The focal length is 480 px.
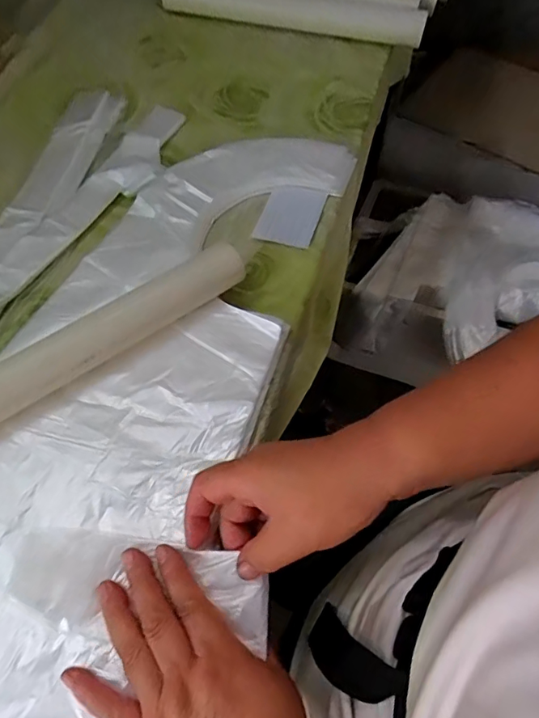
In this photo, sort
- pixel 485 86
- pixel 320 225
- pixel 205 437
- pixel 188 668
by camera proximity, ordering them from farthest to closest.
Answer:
pixel 485 86 → pixel 320 225 → pixel 205 437 → pixel 188 668

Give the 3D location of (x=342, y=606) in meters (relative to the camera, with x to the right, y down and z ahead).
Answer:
(0.056, 0.191, 0.362)

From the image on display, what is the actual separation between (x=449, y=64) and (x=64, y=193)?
1.082m

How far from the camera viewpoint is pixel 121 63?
24.96 inches

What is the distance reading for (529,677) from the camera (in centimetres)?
18.7

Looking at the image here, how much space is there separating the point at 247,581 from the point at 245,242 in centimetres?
32.4

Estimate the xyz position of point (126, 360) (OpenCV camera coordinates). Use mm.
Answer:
(-122, 2, 409)

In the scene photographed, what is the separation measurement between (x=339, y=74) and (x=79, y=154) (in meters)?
0.338

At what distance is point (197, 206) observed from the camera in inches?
19.78

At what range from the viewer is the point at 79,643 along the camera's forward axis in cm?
29.8

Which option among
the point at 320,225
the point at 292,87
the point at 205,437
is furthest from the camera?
the point at 292,87

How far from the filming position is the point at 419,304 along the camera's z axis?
3.137ft

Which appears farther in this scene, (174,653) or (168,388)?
(168,388)

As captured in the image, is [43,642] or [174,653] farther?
[43,642]

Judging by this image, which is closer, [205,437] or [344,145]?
[205,437]

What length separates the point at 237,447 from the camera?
0.369 m

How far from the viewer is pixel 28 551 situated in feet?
1.026

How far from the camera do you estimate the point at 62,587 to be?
0.309 meters

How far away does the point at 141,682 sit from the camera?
10.74 inches

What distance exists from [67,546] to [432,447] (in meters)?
0.252

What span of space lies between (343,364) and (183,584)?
919 mm

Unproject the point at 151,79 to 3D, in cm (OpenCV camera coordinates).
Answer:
(-14.8, -34.6, 62.5)

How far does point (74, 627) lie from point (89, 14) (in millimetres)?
758
